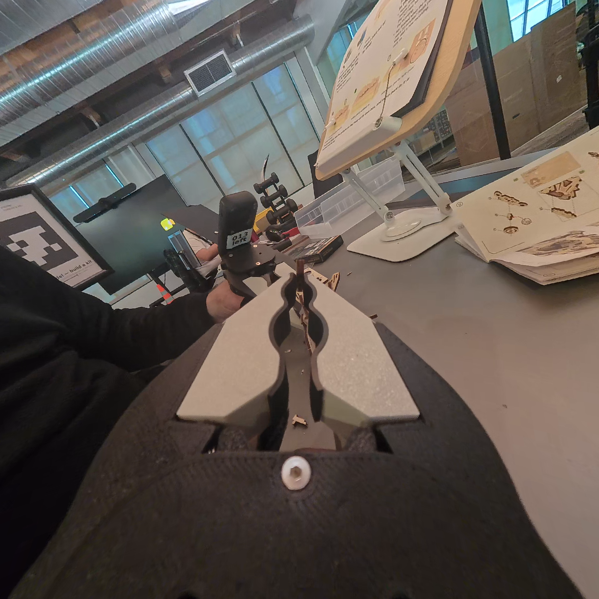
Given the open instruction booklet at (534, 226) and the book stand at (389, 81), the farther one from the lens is the book stand.
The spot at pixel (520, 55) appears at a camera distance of 2.46 metres.
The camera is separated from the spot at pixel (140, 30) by 2.44 metres.
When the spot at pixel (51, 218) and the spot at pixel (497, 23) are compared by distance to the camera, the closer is the spot at pixel (51, 218).
